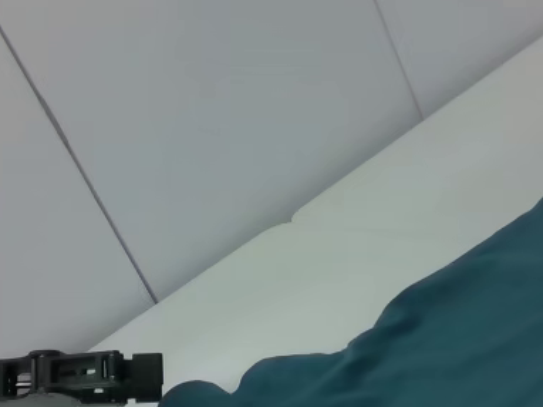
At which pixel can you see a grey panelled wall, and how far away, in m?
(201, 87), 0.885 m

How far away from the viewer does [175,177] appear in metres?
0.88

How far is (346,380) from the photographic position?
527mm

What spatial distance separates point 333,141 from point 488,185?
0.26 meters

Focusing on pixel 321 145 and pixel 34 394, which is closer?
pixel 34 394

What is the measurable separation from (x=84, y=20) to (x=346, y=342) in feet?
1.36

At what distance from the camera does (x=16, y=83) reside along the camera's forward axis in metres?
0.80

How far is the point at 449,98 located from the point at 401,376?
0.60 metres

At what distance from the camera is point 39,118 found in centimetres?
80.9

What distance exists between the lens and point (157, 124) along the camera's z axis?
2.846ft

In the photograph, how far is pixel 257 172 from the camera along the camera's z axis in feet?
3.04

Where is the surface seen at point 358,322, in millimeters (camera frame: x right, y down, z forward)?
(63, 86, 620)

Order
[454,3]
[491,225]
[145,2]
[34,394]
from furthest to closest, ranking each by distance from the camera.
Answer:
1. [454,3]
2. [145,2]
3. [491,225]
4. [34,394]

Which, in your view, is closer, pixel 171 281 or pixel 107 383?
pixel 107 383

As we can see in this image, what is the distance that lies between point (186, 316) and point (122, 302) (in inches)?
4.43

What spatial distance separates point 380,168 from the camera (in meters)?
0.92

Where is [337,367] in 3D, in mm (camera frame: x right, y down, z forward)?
(42, 104, 544)

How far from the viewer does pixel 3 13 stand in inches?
30.88
